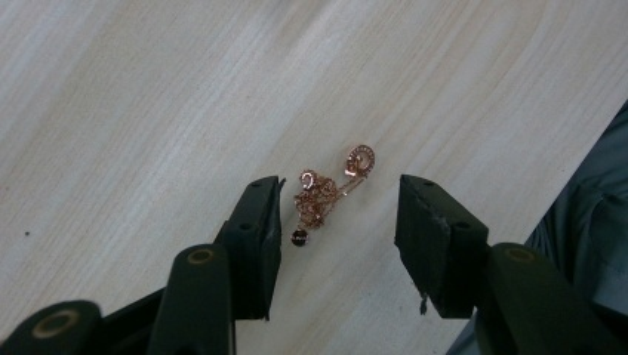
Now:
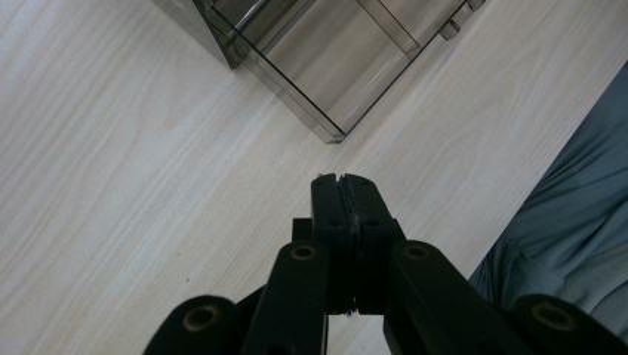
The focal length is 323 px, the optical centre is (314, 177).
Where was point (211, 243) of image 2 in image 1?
[67, 166]
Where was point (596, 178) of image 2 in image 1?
out of view
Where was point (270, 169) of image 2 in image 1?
[169, 31]
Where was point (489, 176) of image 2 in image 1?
[572, 40]
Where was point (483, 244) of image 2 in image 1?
[562, 164]
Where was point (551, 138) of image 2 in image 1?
out of view
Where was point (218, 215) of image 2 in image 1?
[78, 116]
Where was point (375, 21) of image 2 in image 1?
out of view
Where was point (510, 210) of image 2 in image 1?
[611, 102]
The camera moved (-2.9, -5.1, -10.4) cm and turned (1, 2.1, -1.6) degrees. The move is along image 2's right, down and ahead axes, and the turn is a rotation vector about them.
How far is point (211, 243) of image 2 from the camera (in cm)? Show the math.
Match in image 1: (67, 166)
Lens distortion: small
With the camera's turn undone = (67, 166) rotated by (-1, -2.1, 1.6) degrees = (48, 164)
Parallax in x = 48 - 211 = -163 px
Pixels from centre = 48 - 314 = -266 px
Depth = (focal length * move right - pixels from centre * move ahead) / parallax = (323 * (-2.9) - (-266) * (-10.4)) / (-163) = (-936.7 - 2766.4) / (-163) = -3703.1 / (-163) = 22.7 cm
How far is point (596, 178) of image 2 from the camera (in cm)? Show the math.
Match in image 1: out of view, so can't triangulate
Depth by eye: about 29.7 cm
